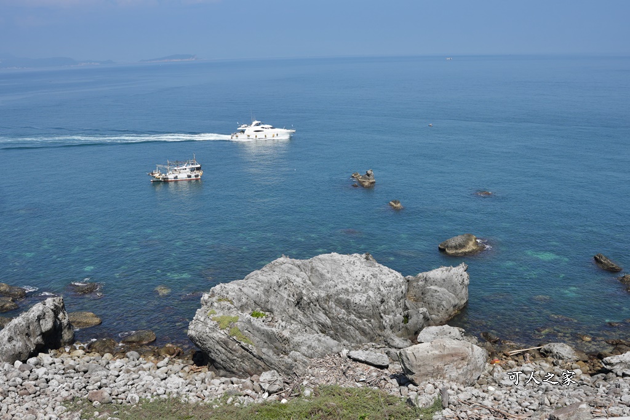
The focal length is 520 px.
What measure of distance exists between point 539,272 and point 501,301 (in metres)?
9.79

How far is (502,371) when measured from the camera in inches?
1641

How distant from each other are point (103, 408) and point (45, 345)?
45.6ft

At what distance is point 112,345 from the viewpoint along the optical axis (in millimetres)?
49906

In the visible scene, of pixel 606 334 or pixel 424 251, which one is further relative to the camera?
pixel 424 251

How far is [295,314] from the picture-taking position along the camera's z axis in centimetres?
4597

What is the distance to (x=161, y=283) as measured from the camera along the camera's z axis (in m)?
63.5

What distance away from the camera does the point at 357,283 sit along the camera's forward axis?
162ft

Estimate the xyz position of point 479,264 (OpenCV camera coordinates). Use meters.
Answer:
(21.08, 6.94, 66.81)

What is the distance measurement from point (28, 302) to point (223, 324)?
30.4 m

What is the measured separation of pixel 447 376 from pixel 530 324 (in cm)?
1930

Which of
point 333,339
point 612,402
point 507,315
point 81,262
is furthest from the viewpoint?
point 81,262

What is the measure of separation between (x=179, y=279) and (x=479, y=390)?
130 ft

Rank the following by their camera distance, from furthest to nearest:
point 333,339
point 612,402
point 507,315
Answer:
point 507,315 → point 333,339 → point 612,402

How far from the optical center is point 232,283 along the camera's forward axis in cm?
4675

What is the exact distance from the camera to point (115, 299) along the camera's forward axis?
6003cm

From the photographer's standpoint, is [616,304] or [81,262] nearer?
[616,304]

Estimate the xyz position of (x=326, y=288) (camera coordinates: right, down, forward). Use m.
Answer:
(1.12, 7.31, 48.78)

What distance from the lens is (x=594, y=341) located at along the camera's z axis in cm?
4947

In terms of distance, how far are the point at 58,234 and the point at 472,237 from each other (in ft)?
202

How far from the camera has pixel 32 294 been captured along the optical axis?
61.0 m

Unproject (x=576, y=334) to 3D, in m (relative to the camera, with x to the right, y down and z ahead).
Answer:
(25.54, 12.12, 50.88)

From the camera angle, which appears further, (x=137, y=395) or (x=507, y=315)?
(x=507, y=315)
